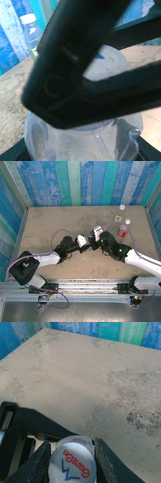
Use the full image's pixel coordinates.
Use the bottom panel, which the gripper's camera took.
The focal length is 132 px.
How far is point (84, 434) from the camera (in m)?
0.331
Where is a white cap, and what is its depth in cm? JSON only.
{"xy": [71, 465], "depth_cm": 8.1}
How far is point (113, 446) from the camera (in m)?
0.304
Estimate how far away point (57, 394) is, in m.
0.422
